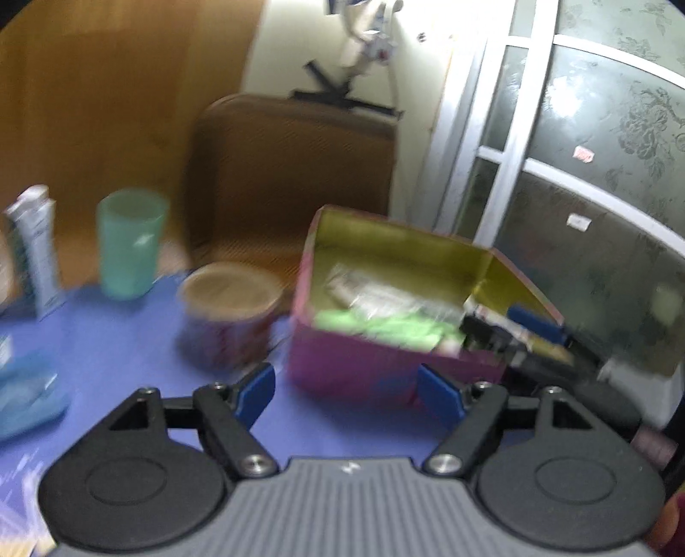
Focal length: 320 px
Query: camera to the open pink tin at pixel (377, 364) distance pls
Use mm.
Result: about 214 millimetres
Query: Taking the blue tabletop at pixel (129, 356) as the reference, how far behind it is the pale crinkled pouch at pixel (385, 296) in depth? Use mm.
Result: about 127 millimetres
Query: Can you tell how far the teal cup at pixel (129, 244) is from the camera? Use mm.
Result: about 251 millimetres
